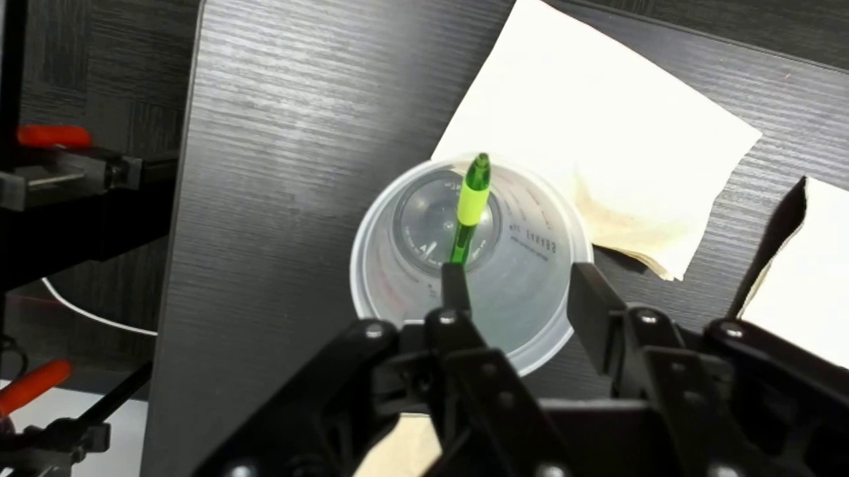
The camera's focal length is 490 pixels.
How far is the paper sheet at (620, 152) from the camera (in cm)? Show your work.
Actual span: about 15.9 cm
Opposite edges: (478, 75), (711, 202)
Apparent span = sqrt((711 - 478)^2 + (202 - 75)^2) = 265 px
Distance = focal length * actual span / apparent span = 490 * 15.9 / 265 = 29.4 cm
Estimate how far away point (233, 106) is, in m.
0.272
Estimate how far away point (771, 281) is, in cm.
30.3
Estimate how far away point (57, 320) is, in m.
1.170
